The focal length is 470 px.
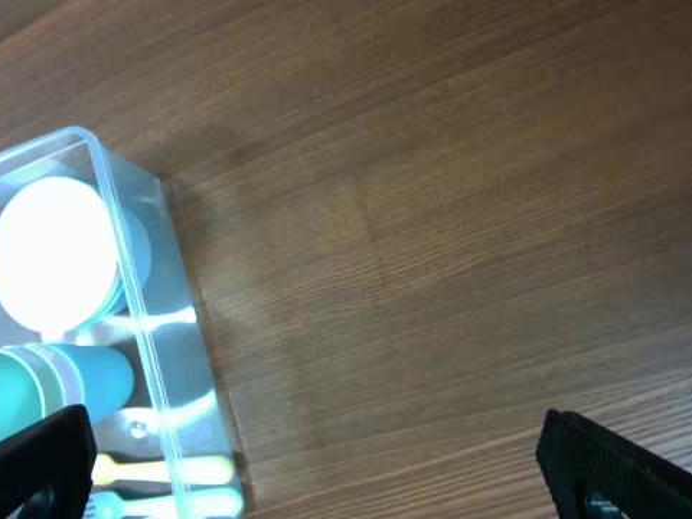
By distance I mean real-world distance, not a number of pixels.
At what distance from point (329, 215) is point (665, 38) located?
272 millimetres

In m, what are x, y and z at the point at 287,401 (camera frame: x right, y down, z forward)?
(-0.047, 0.112, 0.369)

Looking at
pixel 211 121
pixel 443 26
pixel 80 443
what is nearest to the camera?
pixel 80 443

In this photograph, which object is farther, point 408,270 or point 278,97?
point 278,97

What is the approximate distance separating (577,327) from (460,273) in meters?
0.088

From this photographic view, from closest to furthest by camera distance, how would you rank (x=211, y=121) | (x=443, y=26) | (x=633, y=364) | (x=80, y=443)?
(x=80, y=443) → (x=633, y=364) → (x=443, y=26) → (x=211, y=121)

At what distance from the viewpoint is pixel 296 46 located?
39.1 centimetres

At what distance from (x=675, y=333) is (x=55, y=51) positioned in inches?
22.68

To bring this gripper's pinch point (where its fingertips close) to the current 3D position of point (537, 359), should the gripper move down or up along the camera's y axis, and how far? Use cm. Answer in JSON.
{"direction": "down", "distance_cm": 3.7}

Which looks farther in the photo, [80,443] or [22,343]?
[22,343]

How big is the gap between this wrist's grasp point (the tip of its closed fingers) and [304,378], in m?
0.281

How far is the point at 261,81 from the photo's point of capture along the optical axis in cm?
39.5

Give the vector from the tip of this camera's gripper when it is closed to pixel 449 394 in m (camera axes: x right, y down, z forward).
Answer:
(0.079, 0.065, 0.252)

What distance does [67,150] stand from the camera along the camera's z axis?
332 millimetres

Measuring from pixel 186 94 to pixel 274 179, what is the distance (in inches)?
4.60

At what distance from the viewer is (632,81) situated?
0.339 meters

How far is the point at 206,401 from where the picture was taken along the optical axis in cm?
36.5

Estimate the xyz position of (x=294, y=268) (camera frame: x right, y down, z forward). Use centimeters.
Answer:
(-4.2, 0.8, 37.6)

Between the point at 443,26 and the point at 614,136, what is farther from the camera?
the point at 443,26

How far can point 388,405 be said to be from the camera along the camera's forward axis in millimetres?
354

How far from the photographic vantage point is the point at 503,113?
355 mm

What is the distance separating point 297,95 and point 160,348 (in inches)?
8.96

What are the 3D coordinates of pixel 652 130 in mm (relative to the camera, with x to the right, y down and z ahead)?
(215, -91, 334)

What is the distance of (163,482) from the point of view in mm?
384

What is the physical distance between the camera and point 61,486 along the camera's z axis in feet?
0.267

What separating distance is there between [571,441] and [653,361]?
291mm

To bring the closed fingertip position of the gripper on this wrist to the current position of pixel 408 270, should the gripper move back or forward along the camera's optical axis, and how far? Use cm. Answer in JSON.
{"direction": "forward", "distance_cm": 26.4}
